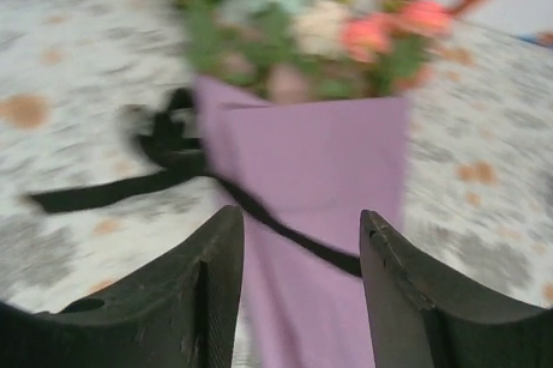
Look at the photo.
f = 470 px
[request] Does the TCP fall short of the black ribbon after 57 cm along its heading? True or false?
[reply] false
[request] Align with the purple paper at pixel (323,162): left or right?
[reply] right
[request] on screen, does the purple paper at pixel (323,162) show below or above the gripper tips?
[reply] above
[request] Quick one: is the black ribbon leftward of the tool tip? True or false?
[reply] true
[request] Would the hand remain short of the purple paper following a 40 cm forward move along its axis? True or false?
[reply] false
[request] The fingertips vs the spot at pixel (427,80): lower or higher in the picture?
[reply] lower
